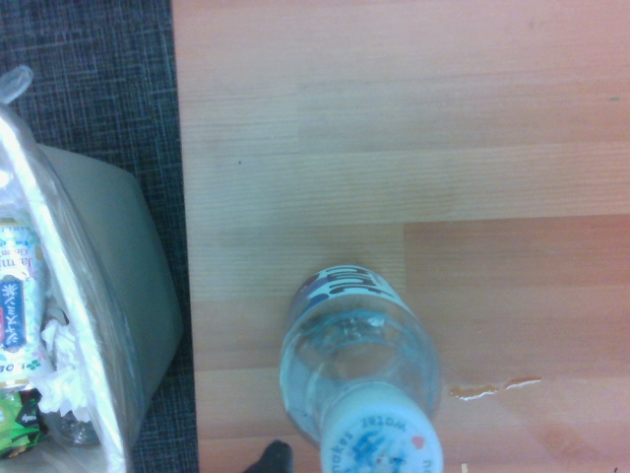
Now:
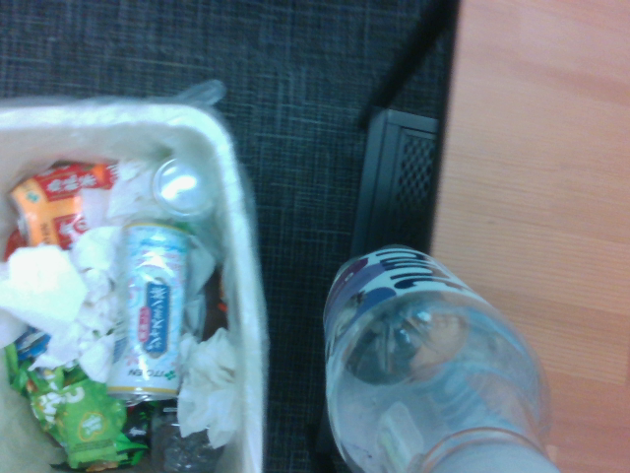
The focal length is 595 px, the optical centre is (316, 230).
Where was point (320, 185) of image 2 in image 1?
hidden
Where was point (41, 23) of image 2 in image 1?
out of view
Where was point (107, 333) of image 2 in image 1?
out of view
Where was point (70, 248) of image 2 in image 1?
out of view
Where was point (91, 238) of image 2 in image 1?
out of view
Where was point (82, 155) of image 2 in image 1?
out of view
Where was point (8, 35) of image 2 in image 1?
out of view
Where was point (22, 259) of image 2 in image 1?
out of view
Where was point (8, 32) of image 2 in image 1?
out of view
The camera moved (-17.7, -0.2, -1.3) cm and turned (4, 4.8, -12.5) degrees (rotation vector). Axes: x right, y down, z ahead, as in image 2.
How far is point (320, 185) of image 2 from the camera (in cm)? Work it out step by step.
In image 1: hidden, so can't triangulate
Depth ≈ 83.9 cm
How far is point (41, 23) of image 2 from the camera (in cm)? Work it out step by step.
In image 1: out of view, so can't triangulate
Depth ≈ 79.9 cm
